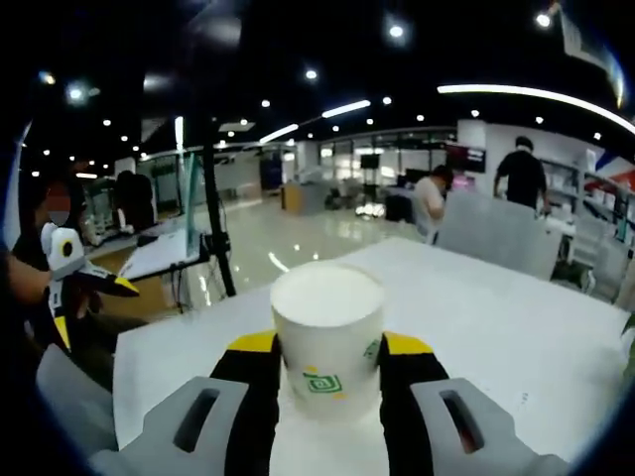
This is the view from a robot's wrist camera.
> i need the depth for the surface at (327,113)
14.1 feet.
> what is distance between the upright paper cup seen at (325,332) and the surface at (310,84)
13.9 feet.
> What's the depth to the surface at (310,84)?
10.2 feet.
> Is the upright paper cup seen at (325,332) set back farther from the camera than the surface at (246,257)? True or false?
False.
